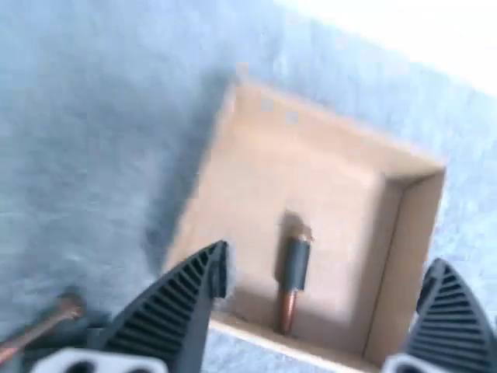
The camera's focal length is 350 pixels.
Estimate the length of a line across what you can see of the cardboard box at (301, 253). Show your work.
Physical size ≈ 14.8 cm
Edges: (267, 347), (350, 120)
Apparent size = √((350 − 267)² + (347 − 120)²) = 242 px
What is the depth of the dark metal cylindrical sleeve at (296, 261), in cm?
23.8
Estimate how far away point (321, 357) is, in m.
0.208
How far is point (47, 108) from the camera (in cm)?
25.6
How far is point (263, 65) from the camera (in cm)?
28.4
